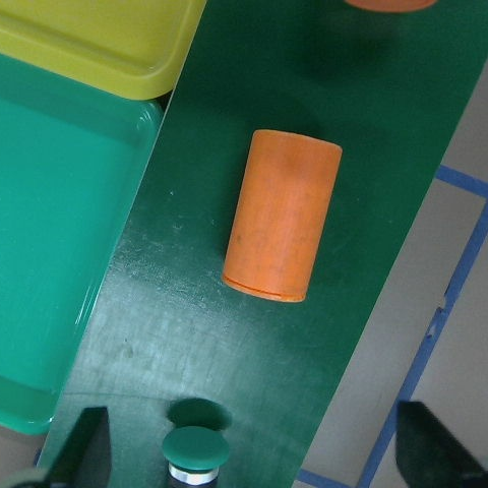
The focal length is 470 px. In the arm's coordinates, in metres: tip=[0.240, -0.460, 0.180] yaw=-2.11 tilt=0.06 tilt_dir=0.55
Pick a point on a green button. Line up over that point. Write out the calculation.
Green button: pixel (193, 447)
Going straight down, the gripper lands at: (246, 327)
Gap right in the image: about -0.031 m
Gap up in the image: about -0.067 m
Image right, in the arm's axes = (cos(yaw), sin(yaw)) = (cos(-2.11), sin(-2.11)) = (-0.513, -0.858)
Image up, in the arm's axes = (-sin(yaw), cos(yaw)) = (0.858, -0.513)
Move = gap right * image right + gap up * image up = -0.031 * (-0.513, -0.858) + (-0.067) * (0.858, -0.513) = (-0.042, 0.061) m
Target = tip + move = (0.240, -0.460) + (-0.042, 0.061) = (0.198, -0.399) m
Distance to move = sqrt((-0.042)^2 + 0.061^2) = 0.074 m
Lined up before the move (within 0.02 m)? 0.074 >= 0.02, so no
